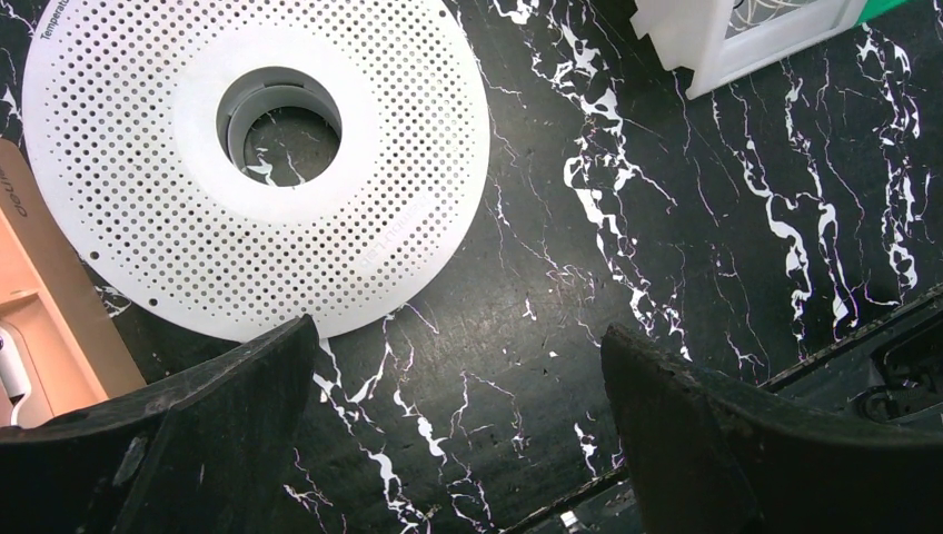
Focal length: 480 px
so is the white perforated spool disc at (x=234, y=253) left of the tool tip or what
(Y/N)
Y
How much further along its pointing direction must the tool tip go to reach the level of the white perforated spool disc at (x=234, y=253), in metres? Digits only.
0.061
